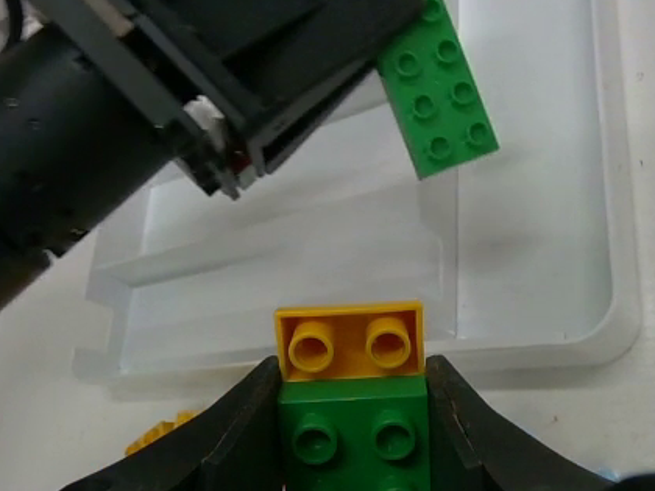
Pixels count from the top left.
the green brick at (442, 114) how wide
Use centimetres. No need to be exact. That'd be about 3 cm.
What does the green brick at (442, 114) measure lengthwise (centimetres)? No need to be exact. 5 cm.
